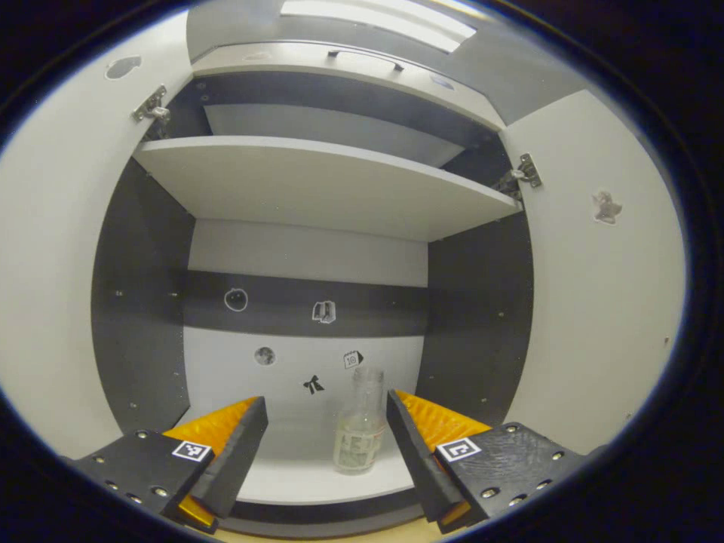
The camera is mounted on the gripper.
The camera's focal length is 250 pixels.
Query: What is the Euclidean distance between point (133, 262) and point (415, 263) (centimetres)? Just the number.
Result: 51.0
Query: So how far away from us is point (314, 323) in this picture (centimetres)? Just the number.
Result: 43.4
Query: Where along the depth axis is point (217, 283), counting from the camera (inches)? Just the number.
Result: 15.0
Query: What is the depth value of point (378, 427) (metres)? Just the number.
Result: 0.244
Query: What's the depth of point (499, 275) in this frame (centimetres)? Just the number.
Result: 34.5
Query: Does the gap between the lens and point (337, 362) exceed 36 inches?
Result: No.
